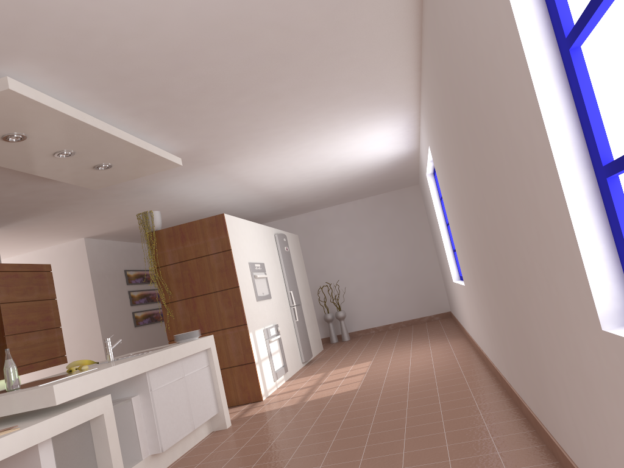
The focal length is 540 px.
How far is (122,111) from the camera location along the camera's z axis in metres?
3.81

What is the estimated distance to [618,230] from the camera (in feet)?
4.35

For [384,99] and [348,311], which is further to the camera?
[348,311]

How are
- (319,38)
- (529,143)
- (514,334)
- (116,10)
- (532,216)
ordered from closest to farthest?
1. (529,143)
2. (532,216)
3. (116,10)
4. (514,334)
5. (319,38)

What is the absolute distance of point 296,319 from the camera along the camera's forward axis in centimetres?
762

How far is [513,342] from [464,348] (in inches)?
124

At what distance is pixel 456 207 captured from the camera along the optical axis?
13.9 ft

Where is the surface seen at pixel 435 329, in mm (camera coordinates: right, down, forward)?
(1904, 1481, 8338)

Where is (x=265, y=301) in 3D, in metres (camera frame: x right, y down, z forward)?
(-0.56, 0.81, 6.50)

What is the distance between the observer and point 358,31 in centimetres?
341

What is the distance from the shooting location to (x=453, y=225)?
492 cm

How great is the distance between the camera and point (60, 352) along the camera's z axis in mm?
6329

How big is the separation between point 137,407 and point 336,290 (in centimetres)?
682

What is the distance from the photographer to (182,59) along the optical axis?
3.25 meters

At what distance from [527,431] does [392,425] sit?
959 mm

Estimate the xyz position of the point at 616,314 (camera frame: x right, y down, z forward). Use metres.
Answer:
(0.76, 0.20, 1.35)

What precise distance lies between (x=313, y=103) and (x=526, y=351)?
2.73 m

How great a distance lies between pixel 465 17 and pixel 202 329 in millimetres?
4450

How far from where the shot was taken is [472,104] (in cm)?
240

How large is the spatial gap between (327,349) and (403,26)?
21.1ft

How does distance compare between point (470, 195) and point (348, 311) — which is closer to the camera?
point (470, 195)

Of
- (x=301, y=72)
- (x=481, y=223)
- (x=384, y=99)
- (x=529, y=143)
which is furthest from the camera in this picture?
(x=384, y=99)

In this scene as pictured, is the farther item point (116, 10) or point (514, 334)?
point (514, 334)
